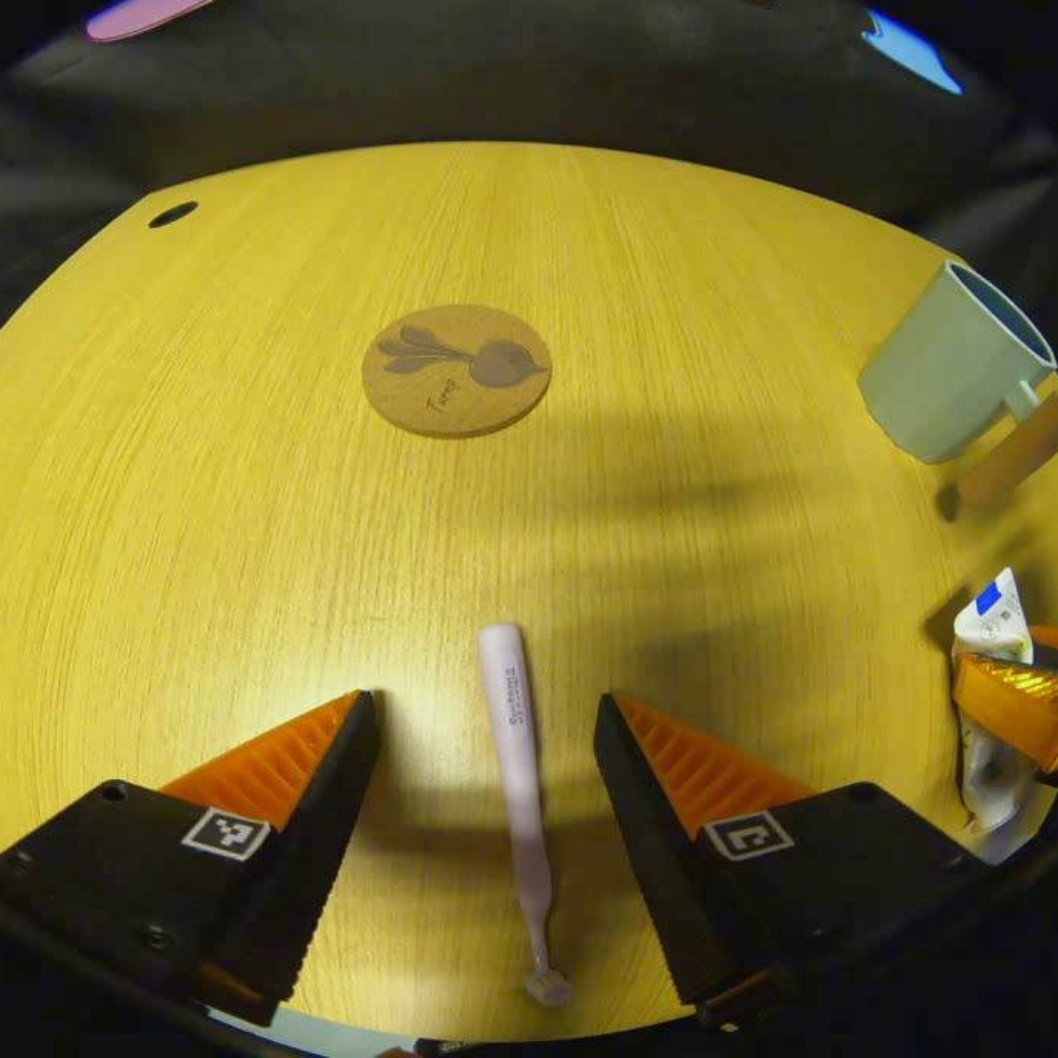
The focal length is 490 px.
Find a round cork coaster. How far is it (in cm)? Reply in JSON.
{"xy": [456, 368], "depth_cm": 21.1}
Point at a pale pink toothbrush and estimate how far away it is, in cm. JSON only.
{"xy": [518, 750], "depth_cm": 13.6}
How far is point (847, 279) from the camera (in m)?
0.280
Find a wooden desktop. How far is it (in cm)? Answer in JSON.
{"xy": [147, 535], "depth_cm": 18.0}
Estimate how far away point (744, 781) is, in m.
0.085
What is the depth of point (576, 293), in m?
0.241
